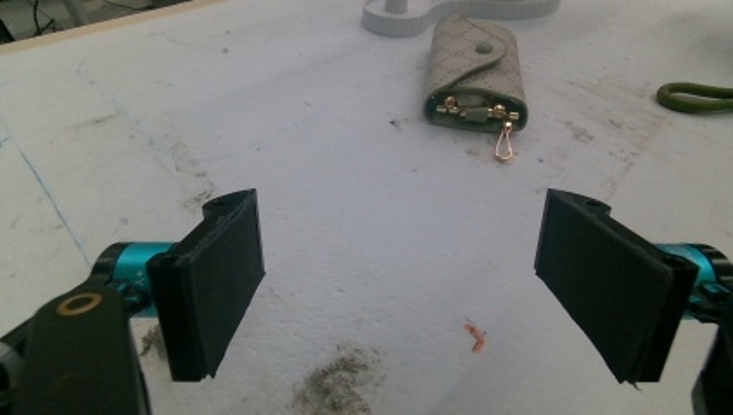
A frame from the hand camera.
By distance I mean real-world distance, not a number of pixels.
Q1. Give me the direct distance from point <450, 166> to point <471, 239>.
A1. around 2.0 inches

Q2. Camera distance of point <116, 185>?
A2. around 7.4 inches

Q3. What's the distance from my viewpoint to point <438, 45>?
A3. around 10.2 inches

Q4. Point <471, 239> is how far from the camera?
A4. around 6.8 inches

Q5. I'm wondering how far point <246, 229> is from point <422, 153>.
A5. around 5.5 inches

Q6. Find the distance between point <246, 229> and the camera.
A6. around 3.7 inches

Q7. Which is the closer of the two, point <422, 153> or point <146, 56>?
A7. point <422, 153>

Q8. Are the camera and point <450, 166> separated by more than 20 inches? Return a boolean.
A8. false

